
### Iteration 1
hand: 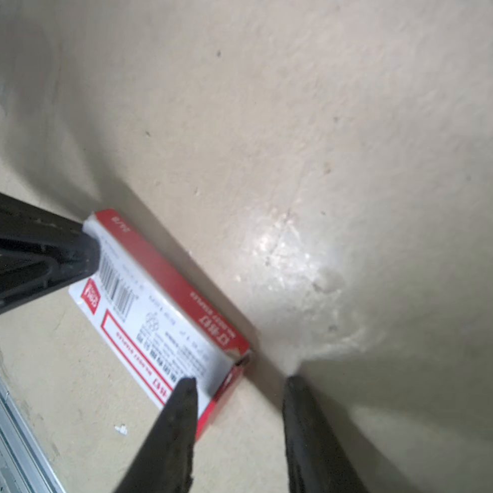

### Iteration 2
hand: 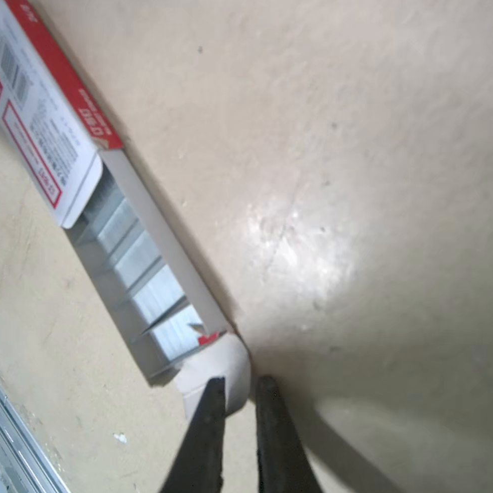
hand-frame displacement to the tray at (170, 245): 20 mm left, 31 mm up, 26 mm forward.
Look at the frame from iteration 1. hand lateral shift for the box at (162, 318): 24 mm left.
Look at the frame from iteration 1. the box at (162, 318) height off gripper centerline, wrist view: 8 mm up.
